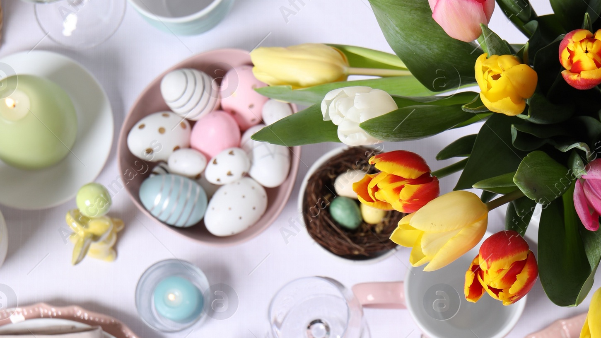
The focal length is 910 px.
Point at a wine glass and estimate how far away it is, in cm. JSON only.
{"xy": [318, 331], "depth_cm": 74.3}
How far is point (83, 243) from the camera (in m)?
0.721
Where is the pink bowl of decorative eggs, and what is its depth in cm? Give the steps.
Location: (207, 150)
Endpoints: (185, 61), (230, 244)
Size in pixels = √((230 − 185)² + (244 − 61)²) = 188 px
Actual size ≈ 15.0 cm
Depth = focal length × actual size ÷ size in pixels = 910 × 15.0 ÷ 188 = 72.6 cm
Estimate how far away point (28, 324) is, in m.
0.729
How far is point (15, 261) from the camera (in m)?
0.748
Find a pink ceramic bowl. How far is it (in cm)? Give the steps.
Location: (143, 169)
Endpoints: (157, 77), (244, 240)
Size in pixels = √((244 − 157)² + (240 − 77)²) = 185 px
Actual size ≈ 14.7 cm
Depth = focal length × actual size ÷ size in pixels = 910 × 14.7 ÷ 185 = 72.3 cm
